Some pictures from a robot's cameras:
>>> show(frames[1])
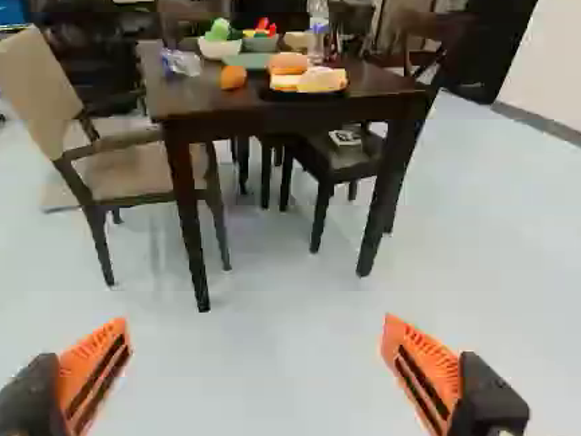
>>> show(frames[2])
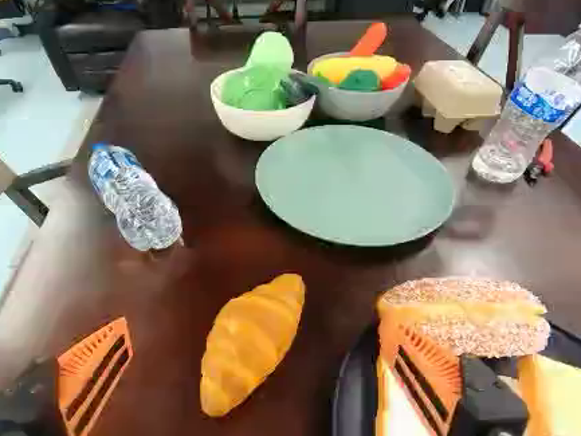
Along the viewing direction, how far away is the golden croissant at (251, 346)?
It's roughly 23.2 cm from the lens.
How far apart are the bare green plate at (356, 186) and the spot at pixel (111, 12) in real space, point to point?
About 252.9 cm, straight-line.
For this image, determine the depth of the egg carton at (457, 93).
Estimated at 53.8 cm.
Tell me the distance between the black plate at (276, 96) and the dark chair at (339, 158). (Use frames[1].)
The distance is about 46.4 cm.
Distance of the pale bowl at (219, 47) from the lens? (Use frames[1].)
Estimated at 119.6 cm.
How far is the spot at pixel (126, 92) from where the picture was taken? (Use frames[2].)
Approximately 62.7 cm.
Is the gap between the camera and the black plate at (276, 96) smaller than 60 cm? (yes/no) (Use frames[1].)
No.
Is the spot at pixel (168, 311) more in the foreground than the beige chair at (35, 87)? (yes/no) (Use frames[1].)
No.
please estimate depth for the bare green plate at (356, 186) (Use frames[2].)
About 44.5 cm.
